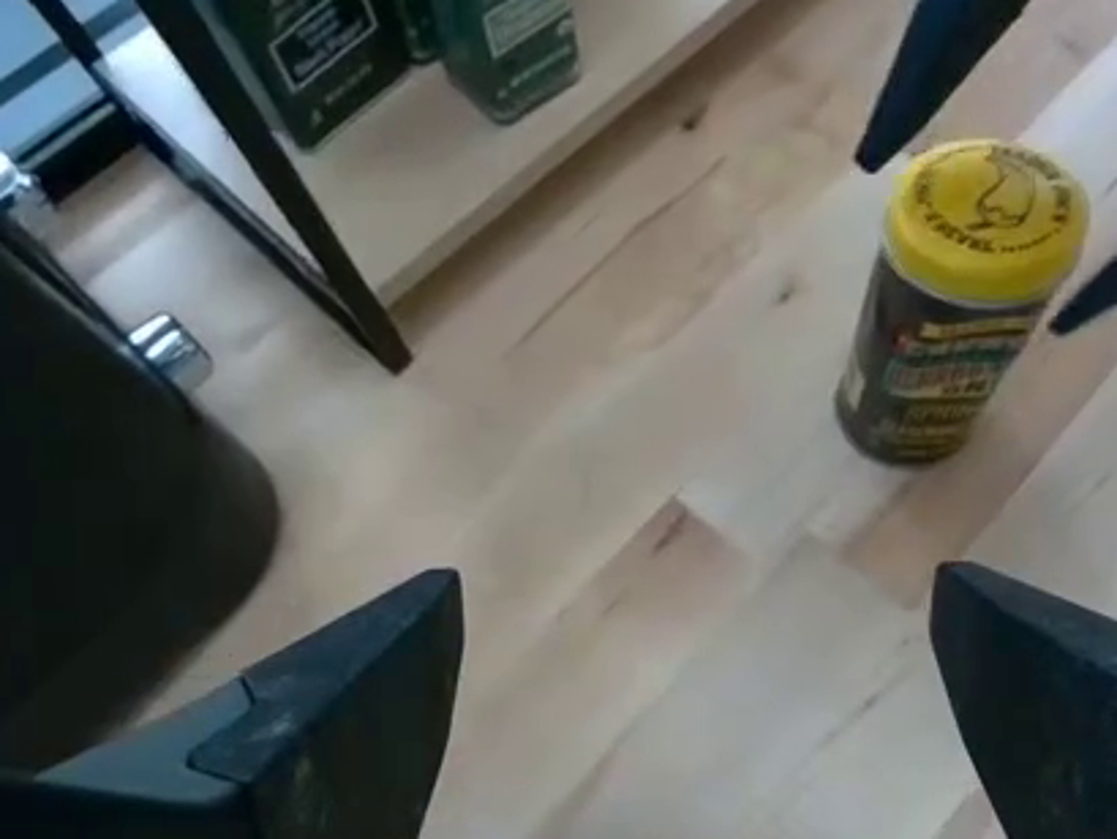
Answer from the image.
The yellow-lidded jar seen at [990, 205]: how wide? It's about 4.4 cm across.
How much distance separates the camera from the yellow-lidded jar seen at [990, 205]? Approximately 22.1 cm.
